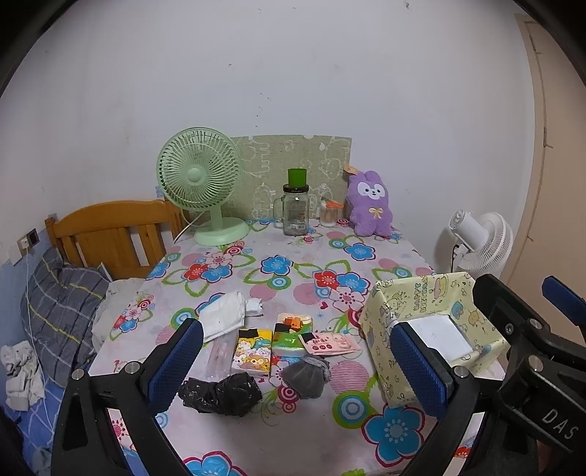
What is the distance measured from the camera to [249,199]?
0.73 m

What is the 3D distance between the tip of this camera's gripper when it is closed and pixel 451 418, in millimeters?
101

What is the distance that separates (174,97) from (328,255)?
701 millimetres

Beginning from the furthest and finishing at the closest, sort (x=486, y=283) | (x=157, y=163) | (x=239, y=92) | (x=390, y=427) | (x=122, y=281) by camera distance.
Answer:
(x=122, y=281)
(x=239, y=92)
(x=157, y=163)
(x=390, y=427)
(x=486, y=283)

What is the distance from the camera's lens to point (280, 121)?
1.980 ft

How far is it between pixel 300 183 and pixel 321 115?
25.2 cm

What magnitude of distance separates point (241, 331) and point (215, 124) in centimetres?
61.8

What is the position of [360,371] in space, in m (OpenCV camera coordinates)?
(0.092, 0.163, 0.277)

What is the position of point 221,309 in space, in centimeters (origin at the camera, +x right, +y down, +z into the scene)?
(-11.4, 8.3, 33.0)

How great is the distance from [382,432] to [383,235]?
0.55 meters

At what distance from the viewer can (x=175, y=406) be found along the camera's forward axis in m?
0.22

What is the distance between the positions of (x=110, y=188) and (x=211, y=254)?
588 millimetres

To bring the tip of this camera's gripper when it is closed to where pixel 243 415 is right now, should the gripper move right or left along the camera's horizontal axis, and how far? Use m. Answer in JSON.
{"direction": "left", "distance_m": 0.061}

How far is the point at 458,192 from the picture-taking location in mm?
726

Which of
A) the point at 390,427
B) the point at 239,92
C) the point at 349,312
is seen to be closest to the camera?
the point at 390,427

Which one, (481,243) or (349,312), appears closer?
(349,312)

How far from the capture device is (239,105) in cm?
56.7

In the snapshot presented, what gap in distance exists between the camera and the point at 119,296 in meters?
0.52

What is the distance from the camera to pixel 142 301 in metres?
0.39

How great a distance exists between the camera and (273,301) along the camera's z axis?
411mm

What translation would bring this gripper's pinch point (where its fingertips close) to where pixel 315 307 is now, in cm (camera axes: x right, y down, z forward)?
(3.5, 5.7, 26.5)

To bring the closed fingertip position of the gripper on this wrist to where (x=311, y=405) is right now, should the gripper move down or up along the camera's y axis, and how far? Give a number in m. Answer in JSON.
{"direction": "down", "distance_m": 0.152}

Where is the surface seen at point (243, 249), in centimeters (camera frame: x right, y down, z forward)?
(-13.8, -1.7, 58.1)

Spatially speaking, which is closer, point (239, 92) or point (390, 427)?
point (390, 427)

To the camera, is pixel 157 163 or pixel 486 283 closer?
pixel 486 283

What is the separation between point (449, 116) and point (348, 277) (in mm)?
737

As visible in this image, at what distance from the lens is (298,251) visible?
56.8 cm
